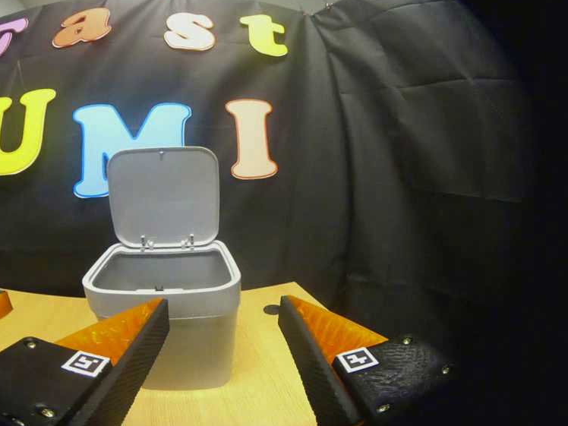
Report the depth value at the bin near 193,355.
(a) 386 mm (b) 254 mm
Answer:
(b) 254 mm
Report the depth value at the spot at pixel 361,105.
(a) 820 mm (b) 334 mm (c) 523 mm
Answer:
(a) 820 mm
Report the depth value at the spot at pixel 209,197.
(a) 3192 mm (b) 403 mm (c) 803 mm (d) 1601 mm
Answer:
(b) 403 mm
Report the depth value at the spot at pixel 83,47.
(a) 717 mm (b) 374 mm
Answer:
(b) 374 mm
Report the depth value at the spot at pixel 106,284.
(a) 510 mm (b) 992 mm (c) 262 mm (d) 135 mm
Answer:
(c) 262 mm
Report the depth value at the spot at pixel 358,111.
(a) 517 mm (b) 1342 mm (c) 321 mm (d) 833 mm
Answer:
(d) 833 mm
